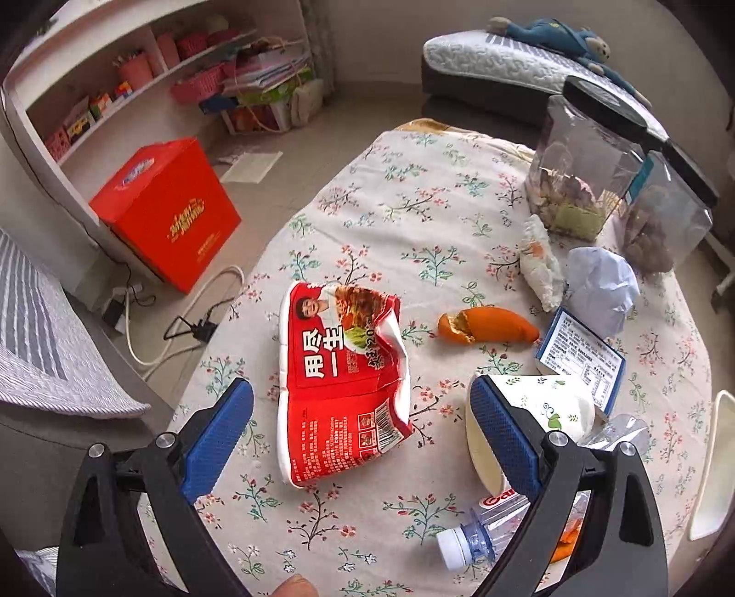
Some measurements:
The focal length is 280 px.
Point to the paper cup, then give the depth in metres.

542,413, 0.135 m

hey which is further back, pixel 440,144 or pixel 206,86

pixel 206,86

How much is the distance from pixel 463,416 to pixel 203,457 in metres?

roughly 0.176 m

